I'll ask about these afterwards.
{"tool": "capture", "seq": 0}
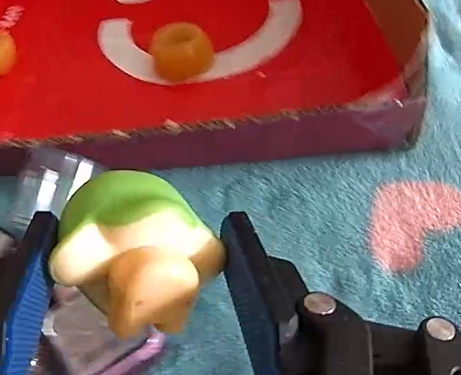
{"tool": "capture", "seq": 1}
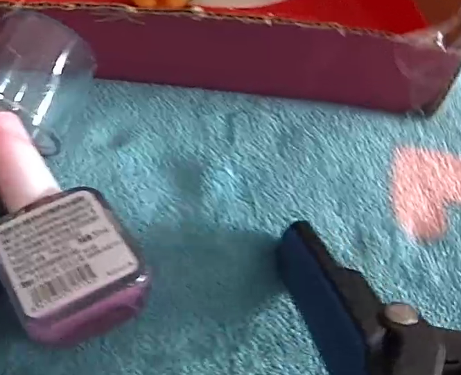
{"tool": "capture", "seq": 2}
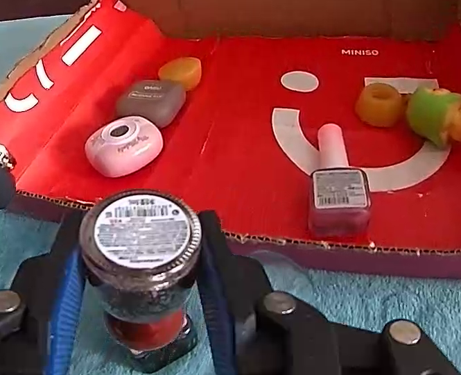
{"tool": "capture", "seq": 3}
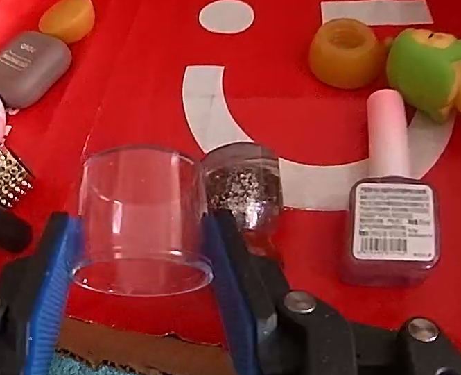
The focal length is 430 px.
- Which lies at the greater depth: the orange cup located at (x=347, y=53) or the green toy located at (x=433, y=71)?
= orange cup
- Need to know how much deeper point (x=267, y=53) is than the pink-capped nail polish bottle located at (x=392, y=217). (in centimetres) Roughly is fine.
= 7
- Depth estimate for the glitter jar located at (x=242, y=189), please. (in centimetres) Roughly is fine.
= 15
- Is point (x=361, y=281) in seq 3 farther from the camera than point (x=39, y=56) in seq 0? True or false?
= False
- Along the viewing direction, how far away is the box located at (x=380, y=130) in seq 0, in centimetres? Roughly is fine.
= 17
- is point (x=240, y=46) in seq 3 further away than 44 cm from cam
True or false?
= False
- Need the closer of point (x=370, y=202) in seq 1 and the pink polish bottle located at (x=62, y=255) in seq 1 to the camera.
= pink polish bottle located at (x=62, y=255) in seq 1
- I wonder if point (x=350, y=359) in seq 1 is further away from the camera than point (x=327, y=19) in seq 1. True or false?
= False
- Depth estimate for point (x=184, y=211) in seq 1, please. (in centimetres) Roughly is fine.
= 13
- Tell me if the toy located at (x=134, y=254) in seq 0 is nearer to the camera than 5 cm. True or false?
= False
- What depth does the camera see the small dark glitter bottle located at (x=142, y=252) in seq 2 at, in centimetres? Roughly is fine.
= 10
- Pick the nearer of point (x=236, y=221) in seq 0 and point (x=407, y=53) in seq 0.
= point (x=236, y=221) in seq 0
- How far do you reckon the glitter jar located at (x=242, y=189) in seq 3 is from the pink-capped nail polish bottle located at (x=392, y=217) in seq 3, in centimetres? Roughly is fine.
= 5
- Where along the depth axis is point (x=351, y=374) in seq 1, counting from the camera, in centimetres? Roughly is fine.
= 8
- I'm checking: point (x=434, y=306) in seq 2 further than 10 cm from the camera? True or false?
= True
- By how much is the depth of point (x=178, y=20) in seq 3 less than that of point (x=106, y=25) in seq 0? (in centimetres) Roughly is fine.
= 4
